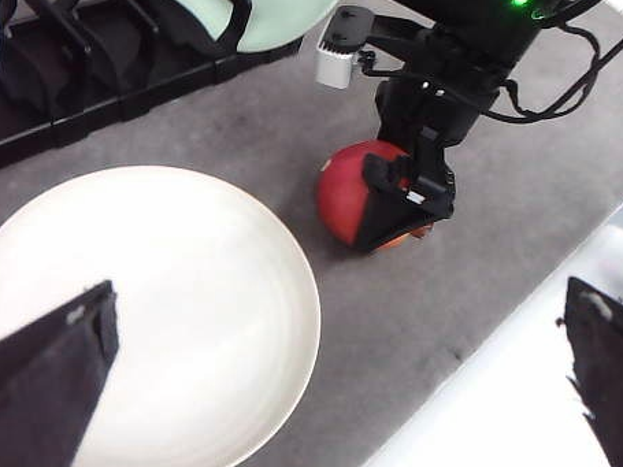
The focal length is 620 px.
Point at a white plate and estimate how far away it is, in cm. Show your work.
Position in the image: (219, 319)
Edge pixels: (36, 200), (264, 443)
Apparent span = sqrt((264 - 36)^2 + (443 - 200)^2) = 333 px
Physical span: about 20.2 cm
Distance = focal length * physical span / apparent span = 620 * 20.2 / 333 = 37.6 cm
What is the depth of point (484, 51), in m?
0.38
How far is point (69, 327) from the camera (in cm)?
10.4
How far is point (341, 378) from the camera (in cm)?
40.7
